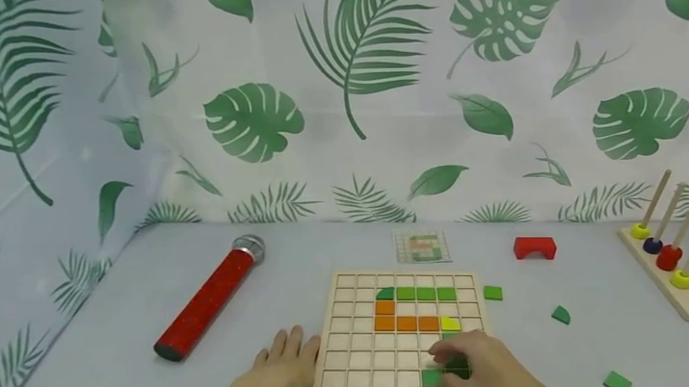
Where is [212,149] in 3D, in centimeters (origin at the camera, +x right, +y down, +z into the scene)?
(-20.3, -7.7, 75.9)

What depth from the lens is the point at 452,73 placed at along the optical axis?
2.085ft

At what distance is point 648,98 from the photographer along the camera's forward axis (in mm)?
624

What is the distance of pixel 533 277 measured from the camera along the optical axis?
0.691m

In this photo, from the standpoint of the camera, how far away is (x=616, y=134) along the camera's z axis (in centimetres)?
67.2

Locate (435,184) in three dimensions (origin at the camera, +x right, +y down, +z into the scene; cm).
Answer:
(15.5, -1.7, 77.4)

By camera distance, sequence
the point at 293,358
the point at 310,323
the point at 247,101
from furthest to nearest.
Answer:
the point at 247,101, the point at 310,323, the point at 293,358

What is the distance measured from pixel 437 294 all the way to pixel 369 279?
106mm

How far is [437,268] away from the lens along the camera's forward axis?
0.718 meters

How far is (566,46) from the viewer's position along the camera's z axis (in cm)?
59.6

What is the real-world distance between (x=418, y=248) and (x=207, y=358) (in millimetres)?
356

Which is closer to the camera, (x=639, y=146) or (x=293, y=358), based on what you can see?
(x=293, y=358)

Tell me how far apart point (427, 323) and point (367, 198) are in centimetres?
27.2

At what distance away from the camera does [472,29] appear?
59.0 cm

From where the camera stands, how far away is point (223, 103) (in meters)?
0.706

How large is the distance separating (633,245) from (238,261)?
0.637 metres

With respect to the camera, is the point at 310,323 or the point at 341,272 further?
the point at 341,272

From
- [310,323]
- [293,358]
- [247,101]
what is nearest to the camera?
[293,358]

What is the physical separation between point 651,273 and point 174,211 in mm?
802

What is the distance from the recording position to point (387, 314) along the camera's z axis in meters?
0.643

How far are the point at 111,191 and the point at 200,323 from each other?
0.269 meters

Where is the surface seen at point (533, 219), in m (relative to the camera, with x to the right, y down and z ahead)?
(0.346, 0.053, 0.818)
